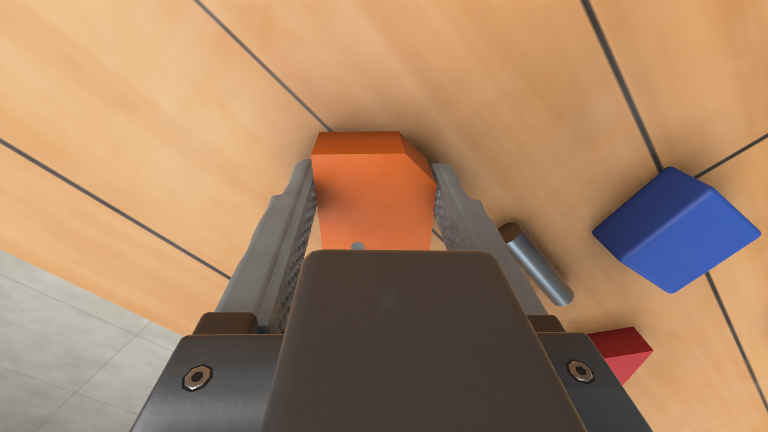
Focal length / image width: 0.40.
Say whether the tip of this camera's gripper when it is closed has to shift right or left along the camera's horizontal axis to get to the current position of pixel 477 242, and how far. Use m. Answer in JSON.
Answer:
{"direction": "right", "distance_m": 0.036}

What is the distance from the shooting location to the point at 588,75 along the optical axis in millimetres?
154

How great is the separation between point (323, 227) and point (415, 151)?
0.059 metres

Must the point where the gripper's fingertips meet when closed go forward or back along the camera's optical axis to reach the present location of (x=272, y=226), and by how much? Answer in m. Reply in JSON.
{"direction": "back", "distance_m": 0.058}

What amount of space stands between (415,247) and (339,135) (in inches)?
2.66

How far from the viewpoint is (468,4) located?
136 mm

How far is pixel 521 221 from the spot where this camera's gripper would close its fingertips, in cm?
9.7

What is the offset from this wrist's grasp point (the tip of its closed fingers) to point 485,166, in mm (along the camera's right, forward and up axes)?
(60, 10, 7)

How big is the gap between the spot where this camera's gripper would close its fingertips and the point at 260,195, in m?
0.066

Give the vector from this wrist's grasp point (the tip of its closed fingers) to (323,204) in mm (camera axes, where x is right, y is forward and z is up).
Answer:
(-23, -18, -15)

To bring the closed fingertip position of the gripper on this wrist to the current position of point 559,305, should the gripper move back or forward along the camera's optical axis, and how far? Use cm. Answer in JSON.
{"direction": "forward", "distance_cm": 5.3}

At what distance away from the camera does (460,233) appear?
114 mm

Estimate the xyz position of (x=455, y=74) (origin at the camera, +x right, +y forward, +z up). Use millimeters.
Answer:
(33, 151, 66)

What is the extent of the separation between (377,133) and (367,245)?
5.6 centimetres

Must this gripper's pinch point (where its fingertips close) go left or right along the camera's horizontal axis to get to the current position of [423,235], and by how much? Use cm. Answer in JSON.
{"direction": "right", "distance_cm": 2.4}

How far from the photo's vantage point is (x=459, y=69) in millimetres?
150

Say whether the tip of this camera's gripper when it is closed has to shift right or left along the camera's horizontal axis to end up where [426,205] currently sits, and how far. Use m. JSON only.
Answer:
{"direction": "right", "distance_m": 0.025}

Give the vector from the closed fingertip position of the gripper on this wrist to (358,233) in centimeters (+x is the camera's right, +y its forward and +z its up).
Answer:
(-0.8, -0.8, -2.9)

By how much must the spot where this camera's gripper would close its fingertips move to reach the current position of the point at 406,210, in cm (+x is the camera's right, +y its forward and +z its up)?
(1.5, -1.4, -1.8)

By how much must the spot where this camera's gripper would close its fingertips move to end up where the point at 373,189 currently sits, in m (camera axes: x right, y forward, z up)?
(0.000, -0.021, -0.009)
